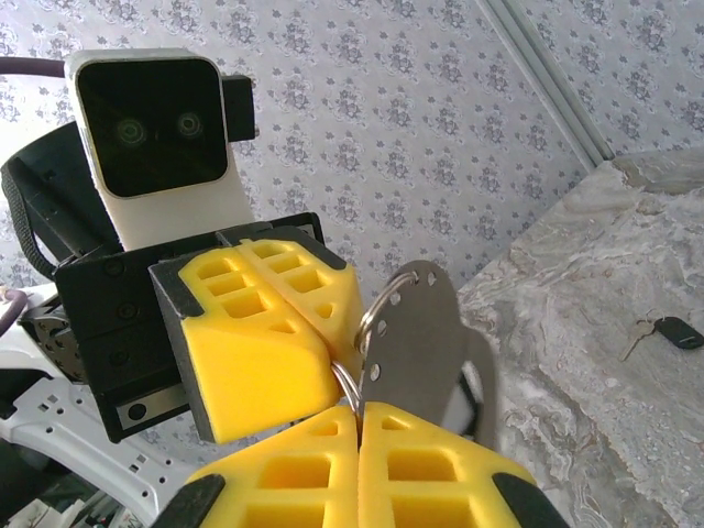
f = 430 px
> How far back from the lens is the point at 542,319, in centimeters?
52.5 cm
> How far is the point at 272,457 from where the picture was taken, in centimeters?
7.1 cm
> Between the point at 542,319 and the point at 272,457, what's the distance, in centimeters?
51.8 cm
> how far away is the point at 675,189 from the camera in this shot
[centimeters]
54.3 cm
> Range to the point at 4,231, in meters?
0.629 m
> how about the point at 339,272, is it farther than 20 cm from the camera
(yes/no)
no
